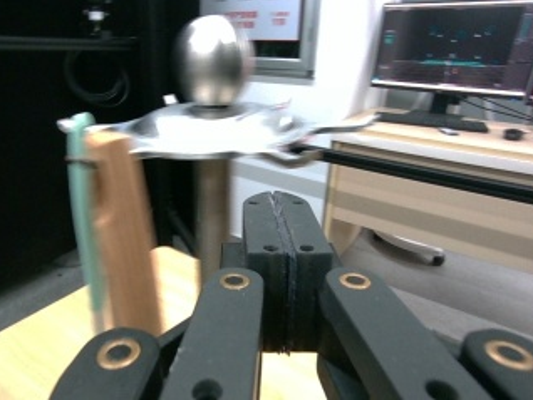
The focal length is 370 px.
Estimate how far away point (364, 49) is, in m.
1.547
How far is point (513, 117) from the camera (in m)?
1.687
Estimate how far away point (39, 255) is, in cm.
159.4
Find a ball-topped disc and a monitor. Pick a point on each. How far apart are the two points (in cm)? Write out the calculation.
Ball-topped disc: at (215, 47), depth ≈ 13.9 cm
Monitor: at (458, 46), depth ≈ 147.7 cm
Gap in the image plane ≈ 105.9 cm
Depth gap = 147.7 − 13.9 = 133.8 cm
Straight-line distance = √(gap in the image plane² + depth gap²) = √(105.9² + 133.8²) = 170.6 cm
